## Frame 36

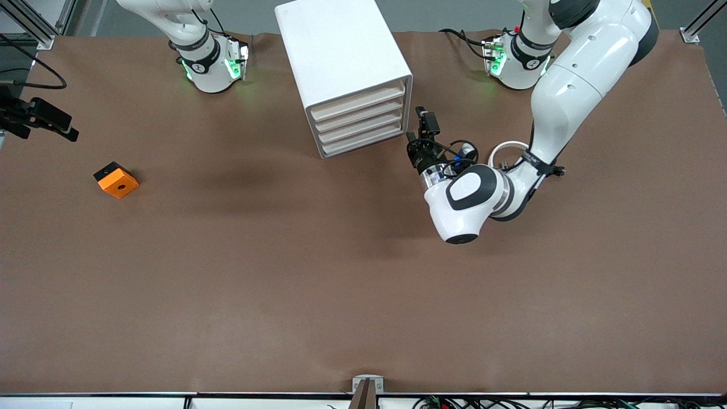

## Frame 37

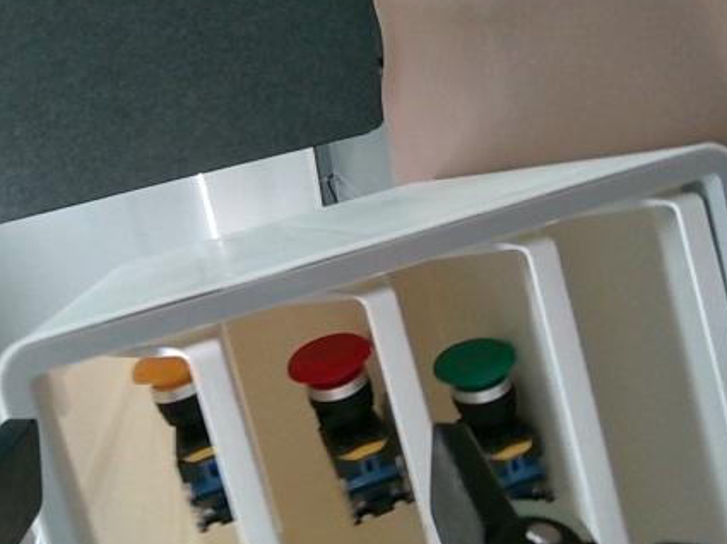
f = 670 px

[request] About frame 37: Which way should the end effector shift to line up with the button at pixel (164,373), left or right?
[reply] left
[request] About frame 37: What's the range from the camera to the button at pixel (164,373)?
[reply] 279 mm
